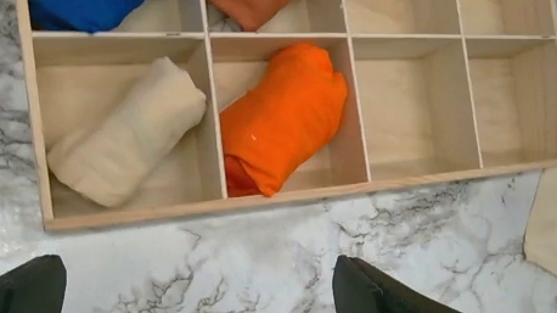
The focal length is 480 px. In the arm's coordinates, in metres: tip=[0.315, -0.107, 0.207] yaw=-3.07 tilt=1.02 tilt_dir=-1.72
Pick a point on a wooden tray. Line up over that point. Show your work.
Wooden tray: at (427, 4)
Going straight down, the gripper lands at: (115, 264)
Error right in the picture ≈ 0.254 m
Error up in the picture ≈ 0.219 m
Picture right, in the arm's axes = (cos(yaw), sin(yaw)) = (cos(-3.07), sin(-3.07)) = (-0.997, -0.072)
Picture up, in the arm's axes = (-sin(yaw), cos(yaw)) = (0.072, -0.997)
Move = error right × picture right + error up × picture up = 0.254 × (-0.997, -0.072) + 0.219 × (0.072, -0.997) = (-0.237, -0.237) m
New position = tip + move = (0.315, -0.107) + (-0.237, -0.237) = (0.078, -0.344) m
Distance to move = √((-0.237)² + (-0.237)²) = 0.335 m
Lined up before the move (within 0.02 m)? 0.335 ≥ 0.02, so no
